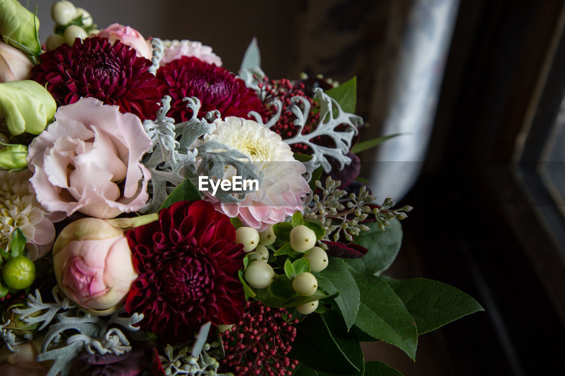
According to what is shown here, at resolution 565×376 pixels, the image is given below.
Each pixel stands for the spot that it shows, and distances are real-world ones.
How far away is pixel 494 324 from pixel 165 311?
41.3 inches

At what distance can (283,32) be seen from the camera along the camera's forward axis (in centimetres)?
103

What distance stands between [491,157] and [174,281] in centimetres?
112

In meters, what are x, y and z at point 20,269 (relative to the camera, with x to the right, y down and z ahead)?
(-0.18, 0.05, 0.28)

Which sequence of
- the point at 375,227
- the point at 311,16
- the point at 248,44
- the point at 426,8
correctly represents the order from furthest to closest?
1. the point at 311,16
2. the point at 426,8
3. the point at 248,44
4. the point at 375,227

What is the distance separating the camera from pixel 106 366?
292 mm

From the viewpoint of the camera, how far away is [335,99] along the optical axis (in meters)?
0.49

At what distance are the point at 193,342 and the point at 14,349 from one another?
0.12 meters

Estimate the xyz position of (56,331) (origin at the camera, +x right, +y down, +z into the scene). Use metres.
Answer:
(-0.16, 0.10, 0.29)

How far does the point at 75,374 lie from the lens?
0.30 meters

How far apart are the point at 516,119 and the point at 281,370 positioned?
1025 millimetres

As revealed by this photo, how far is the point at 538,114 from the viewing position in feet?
3.48

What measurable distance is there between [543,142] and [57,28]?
1.10m

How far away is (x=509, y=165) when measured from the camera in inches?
45.5

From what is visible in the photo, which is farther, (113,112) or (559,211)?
(559,211)

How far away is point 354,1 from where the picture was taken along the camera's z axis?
1007 millimetres

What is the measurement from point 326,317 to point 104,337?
6.8 inches

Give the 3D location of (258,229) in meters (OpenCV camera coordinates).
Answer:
(-0.02, 0.03, 0.33)

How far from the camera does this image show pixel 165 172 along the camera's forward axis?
0.32 m

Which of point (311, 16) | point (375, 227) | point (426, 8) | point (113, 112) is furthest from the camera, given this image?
point (311, 16)

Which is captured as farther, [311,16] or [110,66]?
[311,16]

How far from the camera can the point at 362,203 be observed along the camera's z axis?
32cm

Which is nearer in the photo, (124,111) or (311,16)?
(124,111)
